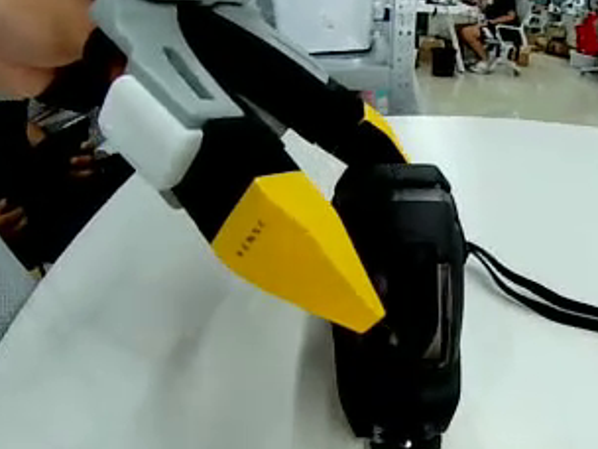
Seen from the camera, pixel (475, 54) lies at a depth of 372 cm.
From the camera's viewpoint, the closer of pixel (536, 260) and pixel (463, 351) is pixel (463, 351).
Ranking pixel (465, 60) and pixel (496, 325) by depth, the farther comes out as pixel (465, 60).
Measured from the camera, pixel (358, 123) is 19 cm away.
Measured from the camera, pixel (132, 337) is 21 cm away.
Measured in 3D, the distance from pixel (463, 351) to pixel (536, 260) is 9 cm.
